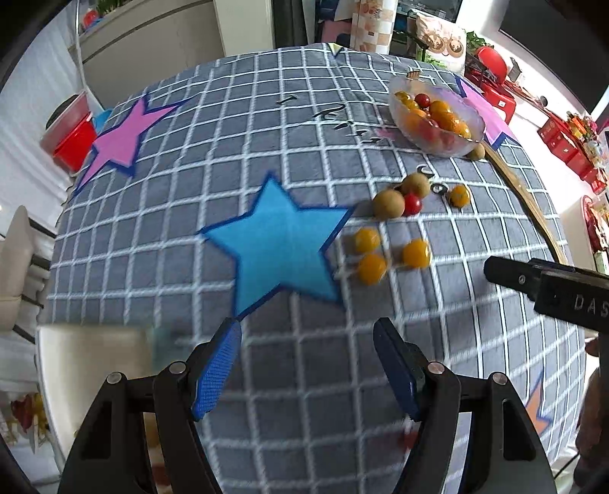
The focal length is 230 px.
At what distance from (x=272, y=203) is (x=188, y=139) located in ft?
0.50

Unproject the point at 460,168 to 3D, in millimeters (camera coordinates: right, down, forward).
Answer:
(180, -106, 217)

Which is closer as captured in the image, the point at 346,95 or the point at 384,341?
the point at 384,341

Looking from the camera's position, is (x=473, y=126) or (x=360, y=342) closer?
(x=360, y=342)

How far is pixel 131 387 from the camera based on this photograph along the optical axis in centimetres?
6.1

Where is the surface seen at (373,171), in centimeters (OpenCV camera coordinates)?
(6.5, -8.5, 21.0)

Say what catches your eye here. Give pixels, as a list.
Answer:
- red bin [72, 137]
- white chair [88, 365]

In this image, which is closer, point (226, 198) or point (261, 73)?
point (226, 198)

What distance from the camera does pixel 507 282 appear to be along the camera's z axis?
10.8cm

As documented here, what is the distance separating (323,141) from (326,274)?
0.462 feet

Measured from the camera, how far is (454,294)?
171mm

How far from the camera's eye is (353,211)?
0.642 ft

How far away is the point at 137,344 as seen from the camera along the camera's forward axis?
0.506 ft

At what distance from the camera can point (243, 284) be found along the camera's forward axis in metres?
0.17

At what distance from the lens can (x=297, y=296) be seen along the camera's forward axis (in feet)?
0.56

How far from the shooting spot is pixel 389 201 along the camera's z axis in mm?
175

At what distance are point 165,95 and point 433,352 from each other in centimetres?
51.0

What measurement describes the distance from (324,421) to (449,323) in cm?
12.5
